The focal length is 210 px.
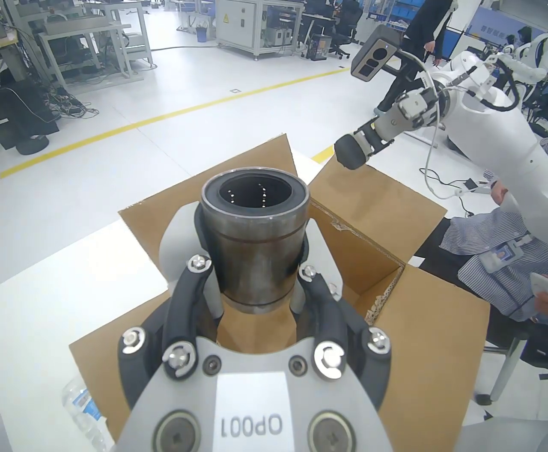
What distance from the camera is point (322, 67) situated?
408.2 centimetres

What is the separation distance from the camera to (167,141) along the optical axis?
1.87 meters

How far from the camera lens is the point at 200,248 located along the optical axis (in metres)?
0.09

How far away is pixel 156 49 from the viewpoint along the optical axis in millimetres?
3731

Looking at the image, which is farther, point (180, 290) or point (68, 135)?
point (68, 135)

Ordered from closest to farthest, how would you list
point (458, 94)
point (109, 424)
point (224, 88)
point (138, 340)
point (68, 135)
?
point (138, 340)
point (109, 424)
point (458, 94)
point (68, 135)
point (224, 88)

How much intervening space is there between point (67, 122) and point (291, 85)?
9.811ft

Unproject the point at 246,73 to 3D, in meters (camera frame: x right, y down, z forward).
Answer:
(-0.230, -2.446, 3.284)

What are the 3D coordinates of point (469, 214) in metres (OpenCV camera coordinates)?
(1.797, -0.073, 1.657)

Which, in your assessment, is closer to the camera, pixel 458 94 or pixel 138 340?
pixel 138 340

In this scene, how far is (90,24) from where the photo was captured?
2094 millimetres

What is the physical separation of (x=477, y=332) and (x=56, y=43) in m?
4.35

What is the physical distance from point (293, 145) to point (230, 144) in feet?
2.07

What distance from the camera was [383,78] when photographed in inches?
154.90

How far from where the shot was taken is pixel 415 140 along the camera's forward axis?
8.118 feet

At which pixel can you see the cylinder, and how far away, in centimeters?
[254, 240], 8.7 centimeters

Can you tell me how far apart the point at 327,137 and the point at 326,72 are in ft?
8.78

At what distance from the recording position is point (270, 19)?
3704 millimetres

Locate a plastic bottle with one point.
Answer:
[81,407]
